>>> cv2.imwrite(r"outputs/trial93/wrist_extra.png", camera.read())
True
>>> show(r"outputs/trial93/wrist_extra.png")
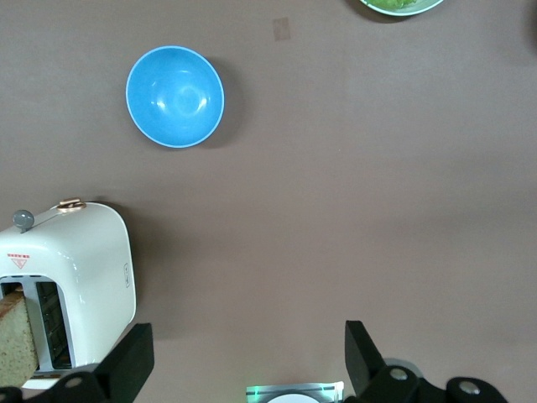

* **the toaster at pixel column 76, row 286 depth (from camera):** 39.9 cm
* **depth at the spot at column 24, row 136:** 50.6 cm
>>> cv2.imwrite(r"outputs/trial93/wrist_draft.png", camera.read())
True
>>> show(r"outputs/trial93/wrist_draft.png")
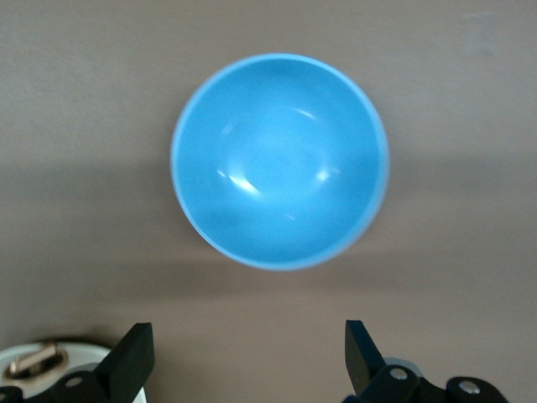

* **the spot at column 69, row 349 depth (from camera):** 26.4 cm
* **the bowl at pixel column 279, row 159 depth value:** 25.3 cm
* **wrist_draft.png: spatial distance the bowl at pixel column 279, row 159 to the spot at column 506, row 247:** 21.4 cm
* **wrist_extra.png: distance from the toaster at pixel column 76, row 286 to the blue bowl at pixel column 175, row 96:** 29.6 cm
